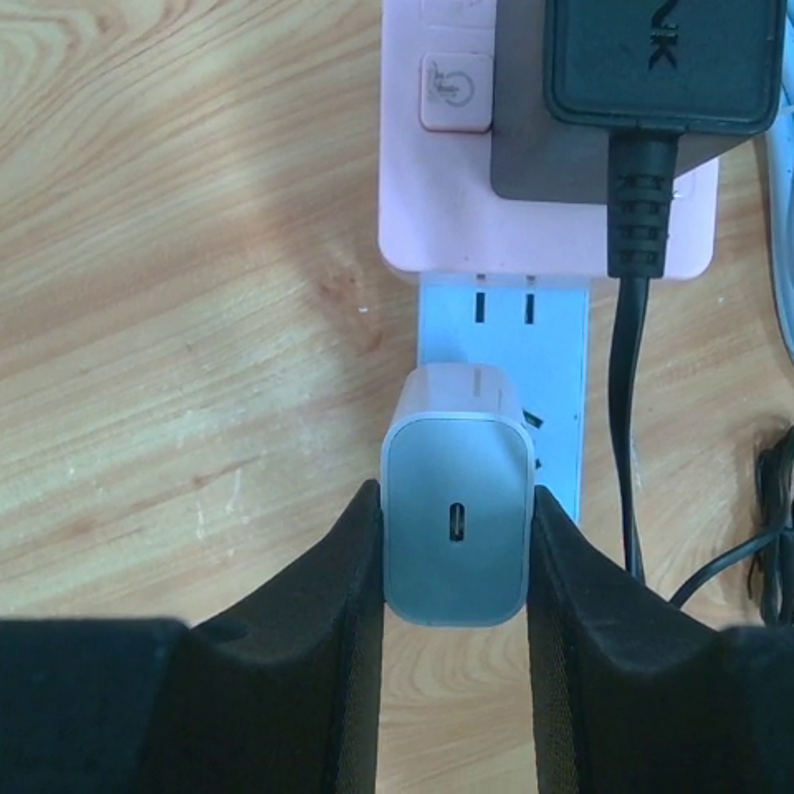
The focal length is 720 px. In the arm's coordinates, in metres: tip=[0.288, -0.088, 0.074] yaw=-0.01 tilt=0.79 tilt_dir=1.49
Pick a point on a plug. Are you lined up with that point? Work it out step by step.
Plug: at (455, 515)
Spot straight below the gripper: (464, 492)
Error right in the picture: about -0.003 m
Error up in the picture: about 0.000 m
Picture right, in the arm's axes = (cos(yaw), sin(yaw)) = (cos(-0.01), sin(-0.01)) = (1.000, -0.010)
Picture up, in the arm's axes = (-sin(yaw), cos(yaw)) = (0.010, 1.000)
Move = error right * picture right + error up * picture up = -0.003 * (1.000, -0.010) + 0.000 * (0.010, 1.000) = (-0.003, 0.000) m
New position = tip + move = (0.288, -0.088) + (-0.003, 0.000) = (0.285, -0.088) m
Length of the move = sqrt((-0.003)^2 + 0.000^2) = 0.003 m
Lined up (within 0.02 m)? 0.003 < 0.02, so yes
